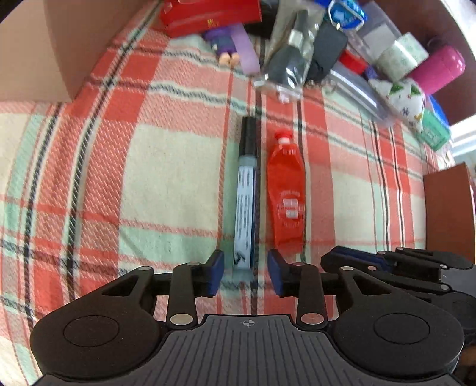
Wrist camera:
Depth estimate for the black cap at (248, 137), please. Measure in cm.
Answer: around 18.4 cm
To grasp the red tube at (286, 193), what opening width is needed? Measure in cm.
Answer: around 3.5 cm
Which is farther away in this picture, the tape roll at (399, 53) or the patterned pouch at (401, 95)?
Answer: the patterned pouch
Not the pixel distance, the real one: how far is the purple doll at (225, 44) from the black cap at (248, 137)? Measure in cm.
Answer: around 11.6 cm
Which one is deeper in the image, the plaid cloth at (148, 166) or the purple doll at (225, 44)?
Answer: the purple doll
